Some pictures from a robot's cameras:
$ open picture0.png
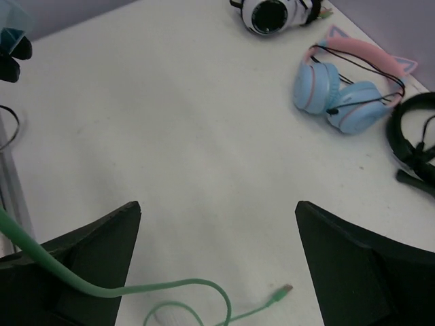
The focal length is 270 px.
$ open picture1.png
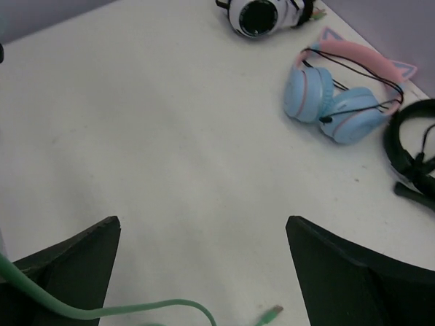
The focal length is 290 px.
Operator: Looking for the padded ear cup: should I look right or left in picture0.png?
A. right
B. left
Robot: A.
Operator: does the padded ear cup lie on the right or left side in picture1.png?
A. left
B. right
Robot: B.
